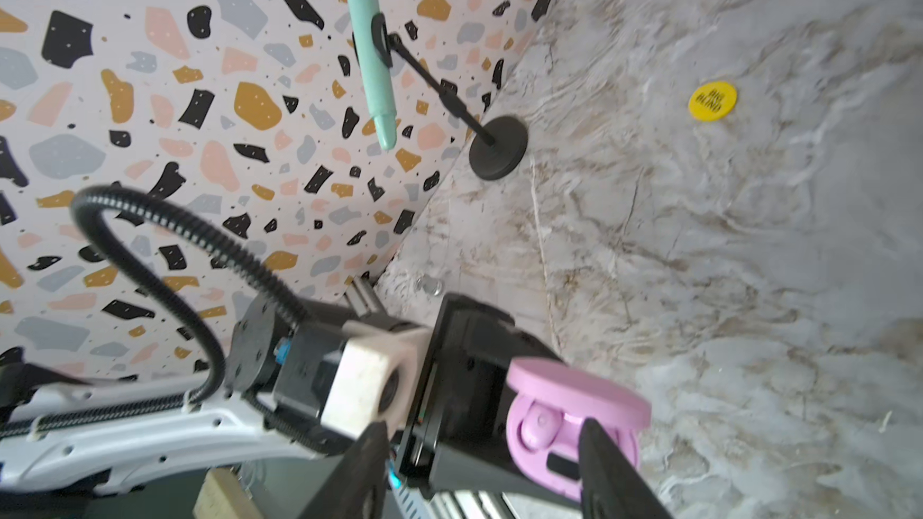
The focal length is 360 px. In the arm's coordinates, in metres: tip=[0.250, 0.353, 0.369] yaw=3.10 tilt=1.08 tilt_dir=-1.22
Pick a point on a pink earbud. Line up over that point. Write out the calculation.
Pink earbud: at (541, 422)
Spot straight below the gripper: (684, 436)
Error right in the picture ≈ -0.020 m
Error up in the picture ≈ 0.005 m
Picture right, in the arm's axes = (cos(yaw), sin(yaw)) = (cos(3.10), sin(3.10)) = (-0.999, 0.042)
Picture up, in the arm's axes = (-sin(yaw), cos(yaw)) = (-0.042, -0.999)
Move = error right × picture right + error up × picture up = -0.020 × (-0.999, 0.042) + 0.005 × (-0.042, -0.999) = (0.020, -0.006) m
Target = tip + move = (0.250, 0.353) + (0.020, -0.006) = (0.270, 0.347) m
Distance to move = √(0.020² + (-0.006)²) = 0.021 m
Lined up before the move (within 0.02 m)? 0.021 ≥ 0.02, so no
